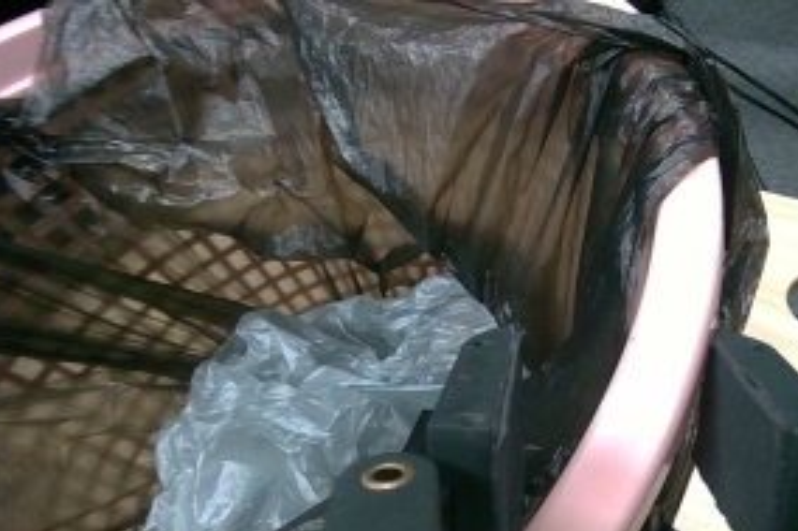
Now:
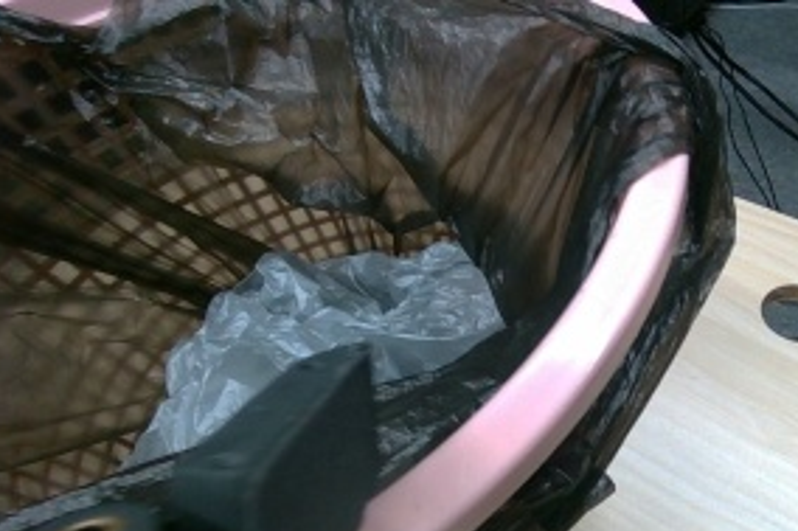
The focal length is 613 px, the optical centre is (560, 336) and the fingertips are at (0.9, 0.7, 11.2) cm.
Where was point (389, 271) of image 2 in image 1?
[380, 315]
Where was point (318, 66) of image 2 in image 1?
[273, 106]
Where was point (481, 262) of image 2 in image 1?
[484, 296]
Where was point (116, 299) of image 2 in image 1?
[88, 389]
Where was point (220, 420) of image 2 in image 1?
[224, 505]
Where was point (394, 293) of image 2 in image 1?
[390, 338]
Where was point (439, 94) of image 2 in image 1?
[415, 121]
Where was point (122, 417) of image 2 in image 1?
[115, 513]
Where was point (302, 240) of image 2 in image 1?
[280, 291]
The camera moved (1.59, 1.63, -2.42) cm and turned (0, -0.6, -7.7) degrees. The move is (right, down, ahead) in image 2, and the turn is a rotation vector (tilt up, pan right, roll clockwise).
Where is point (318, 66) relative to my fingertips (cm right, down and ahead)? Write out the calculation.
In image 1: (273, 106)
Lens distortion: small
Corrected for the turn = (273, 106) rotated by (0, 0.6, 7.7) degrees = (314, 71)
Disparity in y = 71 - 66 = 5 px, too small to triangulate
Depth ≈ 23.4 cm
Right of the camera = (x - centre x) × depth / focal length = (318 - 560) × 23.4 / 613 = -9.2 cm
Down from the camera = (y - centre y) × depth / focal length = (66 - 336) × 23.4 / 613 = -10.3 cm
From the fingertips = (right, down, depth) - fingertips = (-9.2, -10.3, 23.4) - (0.9, 0.7, 11.2) = (-10.1, -11.0, 12.2) cm
If I closed now, would that point be between the fingertips? no
